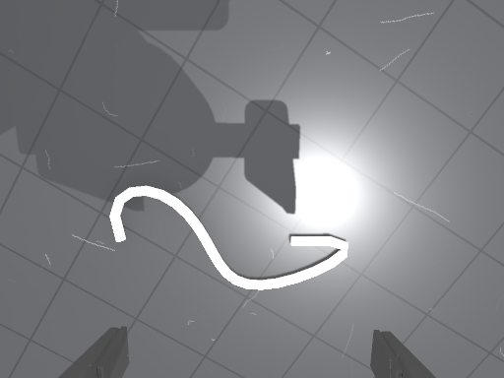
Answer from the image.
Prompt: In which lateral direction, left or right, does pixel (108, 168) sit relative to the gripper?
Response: left

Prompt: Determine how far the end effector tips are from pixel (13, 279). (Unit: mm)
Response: 172

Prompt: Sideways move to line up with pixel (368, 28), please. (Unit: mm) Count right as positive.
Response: 58

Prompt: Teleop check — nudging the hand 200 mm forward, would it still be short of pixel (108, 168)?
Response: Nope.

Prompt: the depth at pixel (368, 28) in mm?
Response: 174

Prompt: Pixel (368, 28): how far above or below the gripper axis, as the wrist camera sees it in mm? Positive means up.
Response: 111

